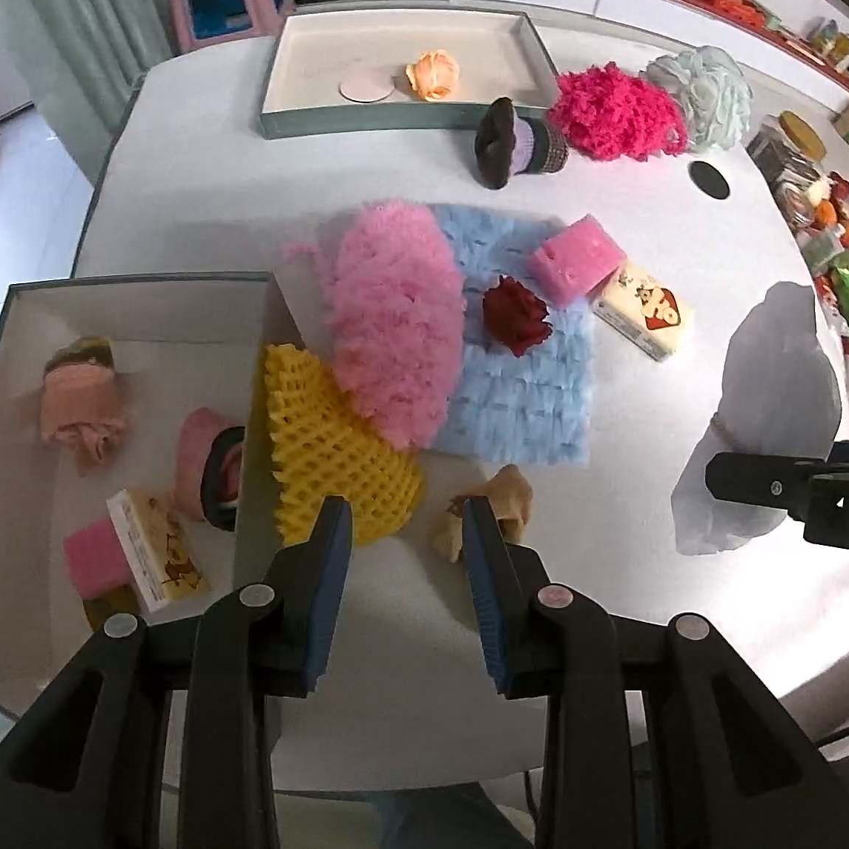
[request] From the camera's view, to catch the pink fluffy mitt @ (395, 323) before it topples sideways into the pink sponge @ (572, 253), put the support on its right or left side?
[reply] right
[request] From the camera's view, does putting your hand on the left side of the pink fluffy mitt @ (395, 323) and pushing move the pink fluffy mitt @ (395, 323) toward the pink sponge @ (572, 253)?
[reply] yes
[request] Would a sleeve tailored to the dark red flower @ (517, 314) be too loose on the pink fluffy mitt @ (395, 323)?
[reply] no
